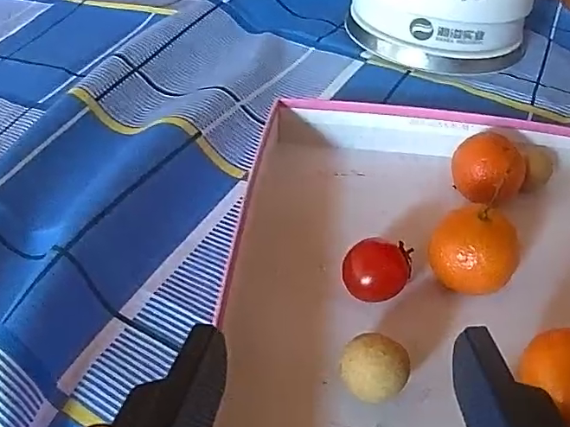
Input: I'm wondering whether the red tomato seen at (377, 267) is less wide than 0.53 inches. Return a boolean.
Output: false
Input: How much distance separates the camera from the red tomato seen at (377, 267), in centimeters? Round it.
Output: approx. 22 centimeters
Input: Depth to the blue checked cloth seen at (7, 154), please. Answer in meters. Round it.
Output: approx. 0.26 meters
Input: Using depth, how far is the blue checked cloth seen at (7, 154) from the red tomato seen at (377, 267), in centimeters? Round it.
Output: approx. 22 centimeters
